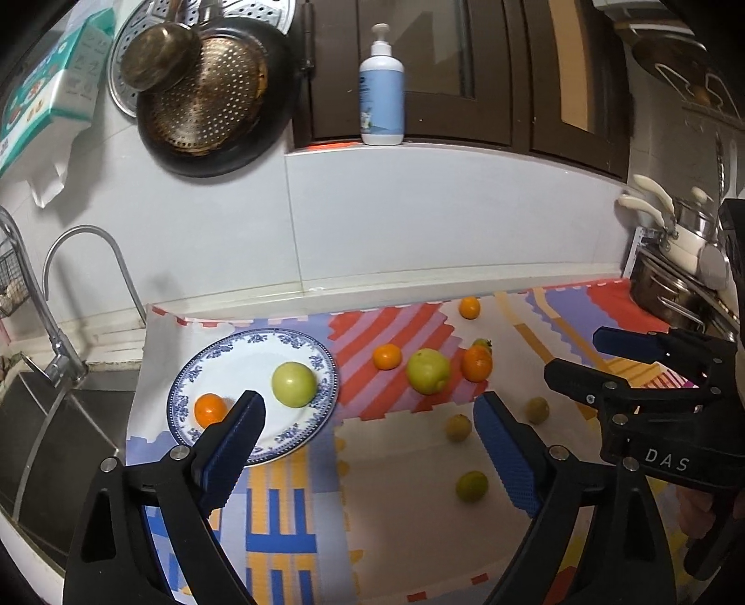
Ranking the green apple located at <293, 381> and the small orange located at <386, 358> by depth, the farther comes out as the small orange.
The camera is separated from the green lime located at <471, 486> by 193 mm.
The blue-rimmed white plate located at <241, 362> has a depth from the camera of 355 mm.
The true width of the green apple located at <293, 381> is 49 mm.
